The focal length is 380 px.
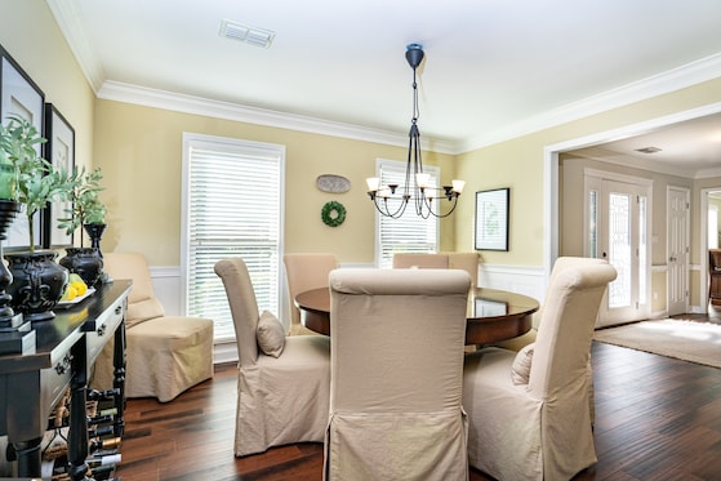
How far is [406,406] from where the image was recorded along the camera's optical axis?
1647 mm

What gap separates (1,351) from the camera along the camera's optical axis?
92cm

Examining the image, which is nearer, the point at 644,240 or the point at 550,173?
the point at 550,173

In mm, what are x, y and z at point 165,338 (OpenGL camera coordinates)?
(-1451, -730, -2995)

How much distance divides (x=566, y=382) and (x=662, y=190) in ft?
19.4

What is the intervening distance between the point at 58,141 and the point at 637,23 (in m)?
3.64

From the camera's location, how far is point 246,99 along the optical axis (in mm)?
3855

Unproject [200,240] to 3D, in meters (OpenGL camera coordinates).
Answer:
(-1.59, 0.01, -3.96)

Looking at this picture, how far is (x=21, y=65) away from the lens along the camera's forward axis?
1844 millimetres

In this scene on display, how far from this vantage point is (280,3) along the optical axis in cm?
224

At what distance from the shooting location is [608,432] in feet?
7.91

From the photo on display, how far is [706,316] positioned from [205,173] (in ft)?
25.8

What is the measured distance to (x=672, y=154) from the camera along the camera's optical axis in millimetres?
5217

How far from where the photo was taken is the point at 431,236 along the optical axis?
5.28 meters

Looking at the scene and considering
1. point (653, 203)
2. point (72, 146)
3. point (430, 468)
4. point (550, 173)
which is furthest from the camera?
point (653, 203)

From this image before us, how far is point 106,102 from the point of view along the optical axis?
11.7 ft

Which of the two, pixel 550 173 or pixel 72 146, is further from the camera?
pixel 550 173

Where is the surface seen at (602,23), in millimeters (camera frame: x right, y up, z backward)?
(1515, 1354, -2277)

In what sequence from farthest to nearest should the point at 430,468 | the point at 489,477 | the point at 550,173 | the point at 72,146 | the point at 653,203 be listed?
1. the point at 653,203
2. the point at 550,173
3. the point at 72,146
4. the point at 489,477
5. the point at 430,468

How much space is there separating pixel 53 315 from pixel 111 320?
582mm

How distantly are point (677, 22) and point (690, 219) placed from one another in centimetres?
574

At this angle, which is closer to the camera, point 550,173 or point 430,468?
point 430,468

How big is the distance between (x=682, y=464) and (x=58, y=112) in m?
4.12
